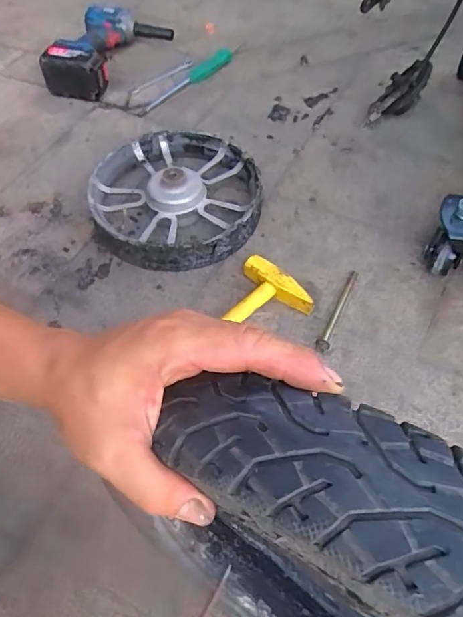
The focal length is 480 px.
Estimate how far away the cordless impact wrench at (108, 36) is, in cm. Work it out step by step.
Edges: (46, 85), (173, 30)
True size parallel to the image plane ~ 28.7 cm
Size in pixels = sqrt((173 - 46)**2 + (85 - 30)**2) = 138 px
Depth = focal length * true size / size in pixels = 480 * 28.7 / 138 = 99.8 cm
